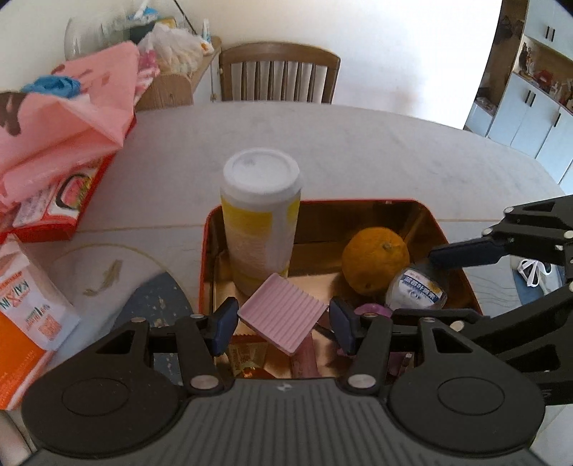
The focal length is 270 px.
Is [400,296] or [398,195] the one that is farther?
[398,195]

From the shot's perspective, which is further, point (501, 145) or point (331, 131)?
point (501, 145)

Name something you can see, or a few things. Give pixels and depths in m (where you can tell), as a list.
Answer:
- wooden chair [280, 53]: 0.821 m
- red tin [205, 251]: 0.164 m
- small clear bottle [417, 292]
- tall white-lidded canister [260, 229]: 0.141 m
- pink ribbed dish [283, 319]: 0.157 m
- orange packet [22, 323]

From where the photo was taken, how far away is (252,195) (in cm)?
12.7

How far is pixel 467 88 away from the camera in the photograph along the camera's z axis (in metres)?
0.982

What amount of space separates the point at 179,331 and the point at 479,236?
351 millimetres

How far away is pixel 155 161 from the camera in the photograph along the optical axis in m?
0.324

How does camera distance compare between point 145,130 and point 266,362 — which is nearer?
point 266,362

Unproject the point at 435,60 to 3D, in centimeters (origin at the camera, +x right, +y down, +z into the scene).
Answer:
(70.0, -82.5, 88.8)

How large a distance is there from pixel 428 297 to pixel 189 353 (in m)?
0.139

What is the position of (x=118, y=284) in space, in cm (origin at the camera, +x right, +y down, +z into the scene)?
(-15.0, 4.1, 20.7)

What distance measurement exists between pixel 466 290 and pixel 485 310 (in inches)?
3.93

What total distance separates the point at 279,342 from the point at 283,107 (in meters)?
0.419

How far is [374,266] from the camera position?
0.175m

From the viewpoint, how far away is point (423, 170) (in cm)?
35.5

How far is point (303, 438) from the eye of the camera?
0.039m

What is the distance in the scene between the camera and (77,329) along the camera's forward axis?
173 millimetres

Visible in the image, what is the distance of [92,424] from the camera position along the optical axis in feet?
0.112
